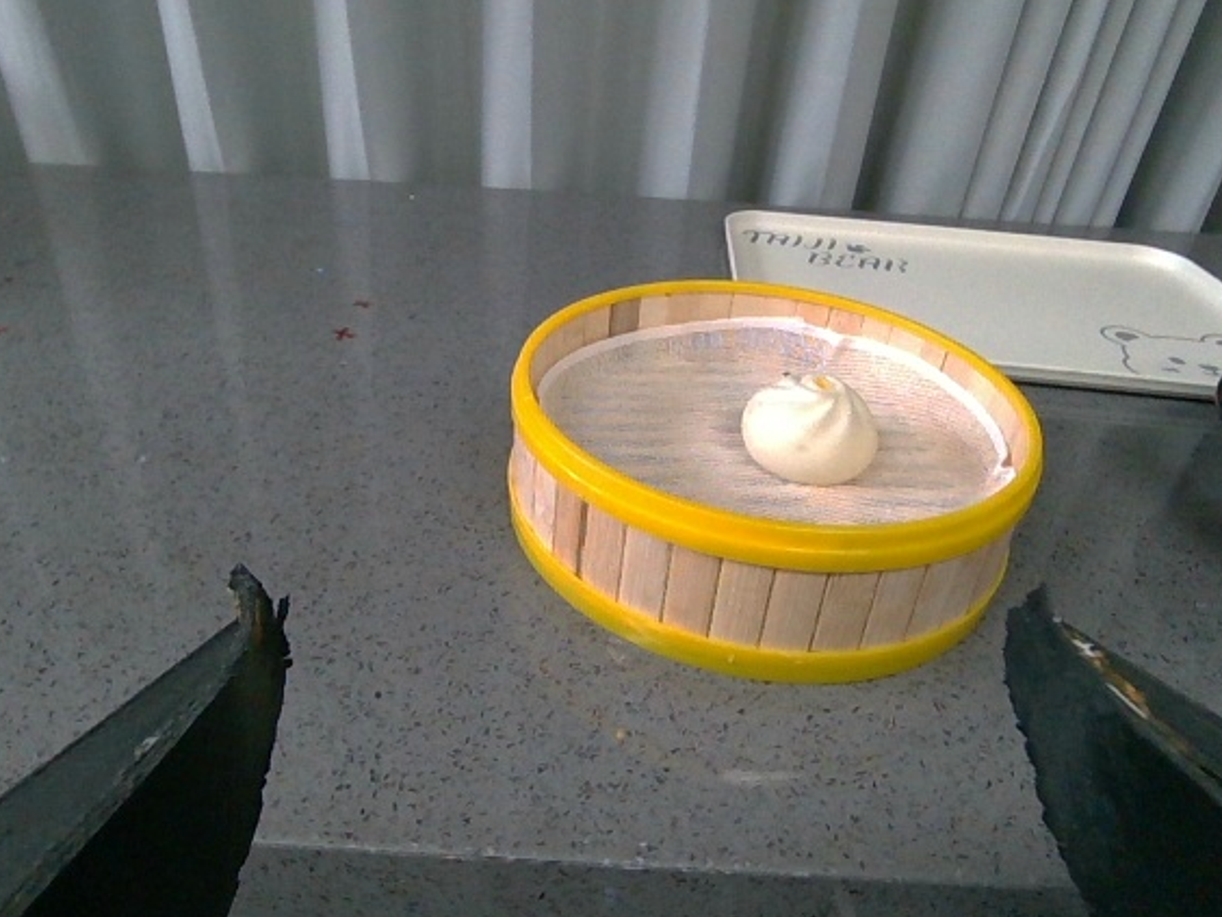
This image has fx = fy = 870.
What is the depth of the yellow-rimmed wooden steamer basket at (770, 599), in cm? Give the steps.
Real size ≈ 18.2 cm
Edges: (513, 417), (1007, 541)
Size in the image = √((1007 − 513)² + (541 − 417)²) = 509 px
Depth = focal length × real size / size in the image = 870 × 18.2 / 509 = 31.1 cm
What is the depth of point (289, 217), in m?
0.740
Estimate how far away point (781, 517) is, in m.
0.338
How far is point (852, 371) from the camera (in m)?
0.433
